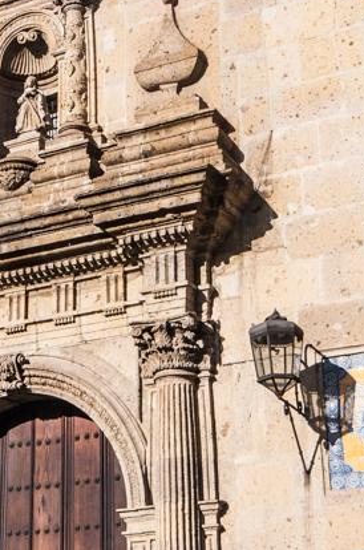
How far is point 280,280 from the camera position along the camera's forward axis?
8.29 m

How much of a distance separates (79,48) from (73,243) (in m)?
1.88

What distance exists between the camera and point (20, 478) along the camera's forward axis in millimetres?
9094

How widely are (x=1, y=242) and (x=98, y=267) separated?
32.4 inches

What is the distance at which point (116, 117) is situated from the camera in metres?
9.47

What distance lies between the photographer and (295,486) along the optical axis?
7.77 m

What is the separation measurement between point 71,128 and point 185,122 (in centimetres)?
121

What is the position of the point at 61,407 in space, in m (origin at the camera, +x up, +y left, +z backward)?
(-1.04, 0.95, -9.11)

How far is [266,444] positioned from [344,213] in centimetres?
173

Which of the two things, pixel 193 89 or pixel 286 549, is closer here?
pixel 286 549

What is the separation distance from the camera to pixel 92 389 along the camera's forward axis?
8578 mm

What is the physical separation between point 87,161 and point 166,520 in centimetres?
301

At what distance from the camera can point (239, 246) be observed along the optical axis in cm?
852

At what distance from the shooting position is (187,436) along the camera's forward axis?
7984 millimetres

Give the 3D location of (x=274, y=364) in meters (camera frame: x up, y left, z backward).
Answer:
(-0.60, -0.62, -7.78)

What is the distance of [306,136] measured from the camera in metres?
8.57

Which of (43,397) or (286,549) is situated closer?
(286,549)

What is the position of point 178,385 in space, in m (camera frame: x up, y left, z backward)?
(-0.78, 0.02, -8.09)

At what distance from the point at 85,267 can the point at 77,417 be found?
1180 millimetres

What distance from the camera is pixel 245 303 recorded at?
8.35m
